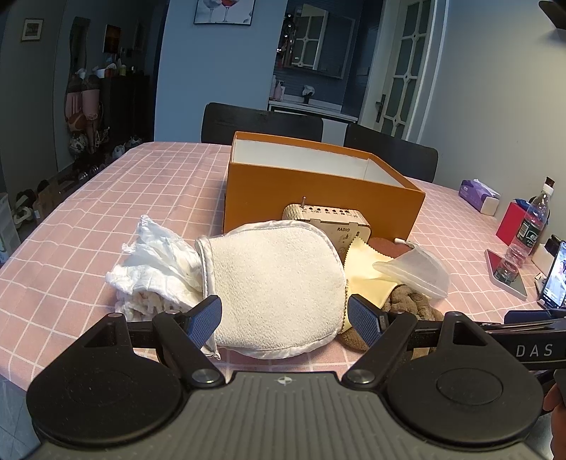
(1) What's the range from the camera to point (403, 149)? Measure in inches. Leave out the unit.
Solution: 36.1
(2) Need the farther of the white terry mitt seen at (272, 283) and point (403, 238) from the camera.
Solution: point (403, 238)
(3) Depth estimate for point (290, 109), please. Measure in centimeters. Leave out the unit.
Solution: 198.7
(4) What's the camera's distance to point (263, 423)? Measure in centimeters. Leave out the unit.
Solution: 4.5
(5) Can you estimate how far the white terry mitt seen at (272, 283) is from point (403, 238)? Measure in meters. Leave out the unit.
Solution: 0.271
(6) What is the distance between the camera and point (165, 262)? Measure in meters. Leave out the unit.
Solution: 0.216
